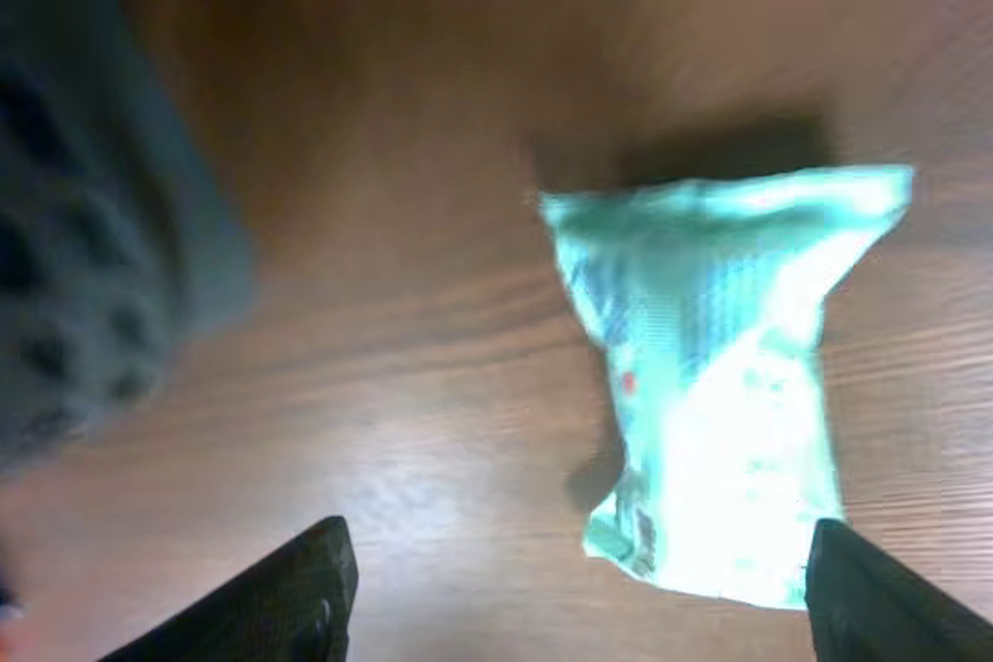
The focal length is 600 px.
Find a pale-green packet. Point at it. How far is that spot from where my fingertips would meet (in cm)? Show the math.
Where the fingertips would meet: pixel (581, 548), depth ≈ 9.5 cm
Pale-green packet: pixel (725, 423), depth ≈ 13.9 cm
Forward = object depth − fingertip depth = 13.9 − 9.5 = 4.4 cm
Right of the fingertips ≈ 3.3 cm
Down from the fingertips ≈ -1.3 cm
Straight-line distance = √(forward² + right² + down²) = √(4.4² + 3.3² + (-1.3)²) = 5.7 cm
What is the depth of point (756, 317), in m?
0.13
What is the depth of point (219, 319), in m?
0.23
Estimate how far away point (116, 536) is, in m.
0.34
